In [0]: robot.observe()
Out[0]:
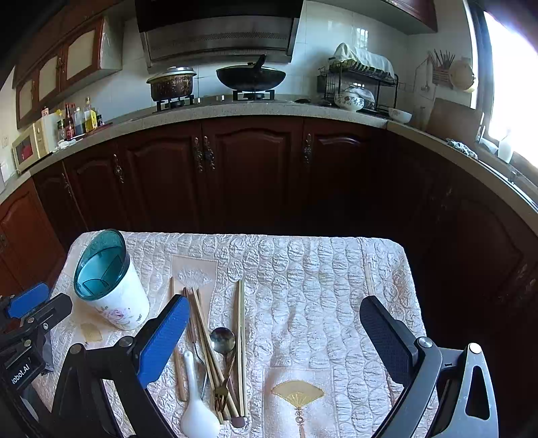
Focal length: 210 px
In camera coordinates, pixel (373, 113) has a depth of 91.0 cm.
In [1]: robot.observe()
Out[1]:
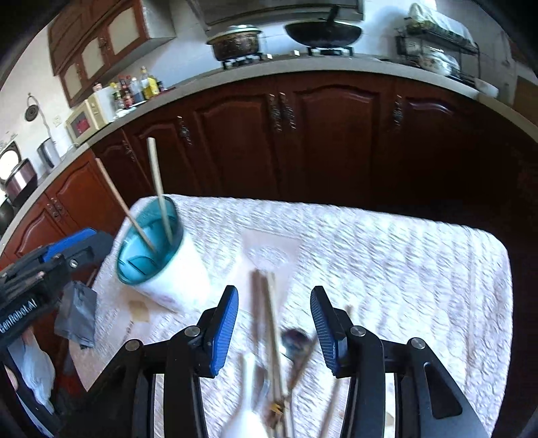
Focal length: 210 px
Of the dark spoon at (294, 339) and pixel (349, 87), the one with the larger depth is pixel (349, 87).
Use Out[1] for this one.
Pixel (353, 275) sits 27.3 cm from the camera.
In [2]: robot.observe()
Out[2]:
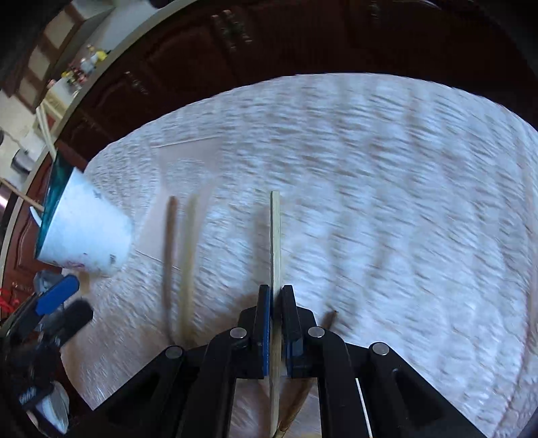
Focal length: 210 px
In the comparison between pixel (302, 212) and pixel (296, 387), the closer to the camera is pixel (296, 387).
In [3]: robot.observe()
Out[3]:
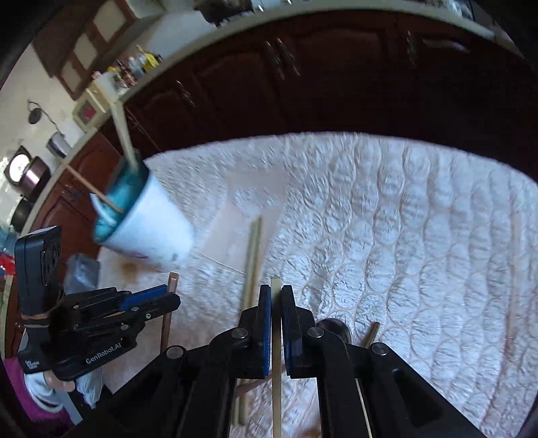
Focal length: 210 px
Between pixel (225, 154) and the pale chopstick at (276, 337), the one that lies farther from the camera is pixel (225, 154).
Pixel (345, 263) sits 19.0 cm from the camera.
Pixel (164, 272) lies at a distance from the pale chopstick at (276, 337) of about 20.5 cm.
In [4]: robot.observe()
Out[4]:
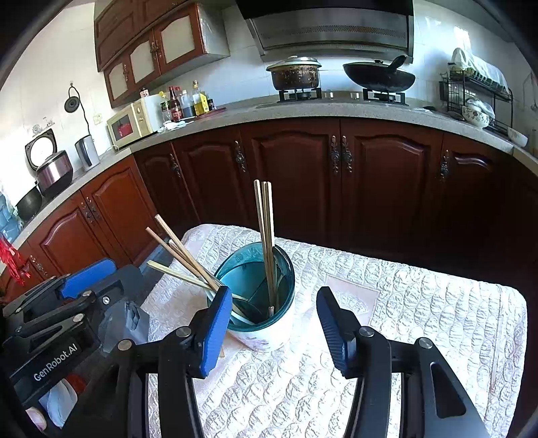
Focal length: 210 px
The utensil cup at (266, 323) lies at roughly 22.2 cm from the camera.
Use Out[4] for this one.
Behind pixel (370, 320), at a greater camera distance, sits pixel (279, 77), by 39.2 cm.
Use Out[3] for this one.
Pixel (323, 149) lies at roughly 21.0 cm from the camera.
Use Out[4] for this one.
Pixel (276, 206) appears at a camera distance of 93.9 cm.
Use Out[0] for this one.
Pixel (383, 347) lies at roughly 7.5 cm from the camera.
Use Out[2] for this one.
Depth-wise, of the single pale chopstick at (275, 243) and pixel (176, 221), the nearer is the single pale chopstick at (275, 243).
